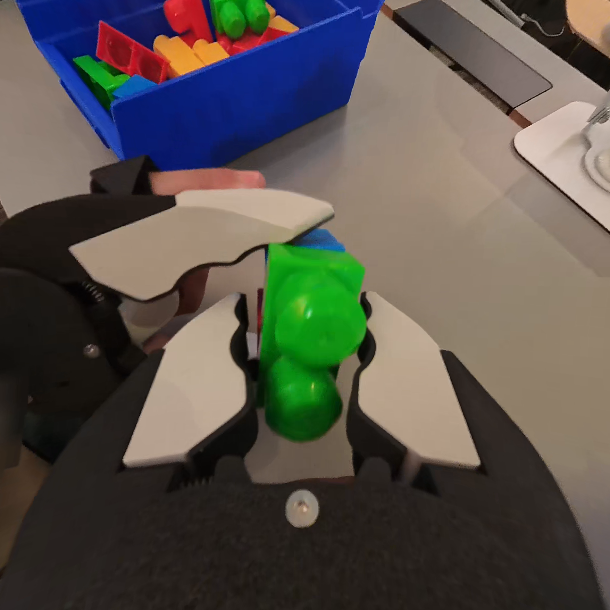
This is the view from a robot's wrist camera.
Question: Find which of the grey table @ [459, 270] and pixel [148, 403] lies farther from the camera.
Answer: the grey table @ [459, 270]

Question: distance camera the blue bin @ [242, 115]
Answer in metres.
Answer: 0.285 m

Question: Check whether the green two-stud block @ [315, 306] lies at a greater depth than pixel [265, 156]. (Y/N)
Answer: N

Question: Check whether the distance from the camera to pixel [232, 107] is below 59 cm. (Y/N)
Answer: Y

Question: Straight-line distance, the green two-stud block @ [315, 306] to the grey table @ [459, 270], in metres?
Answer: 0.276 m

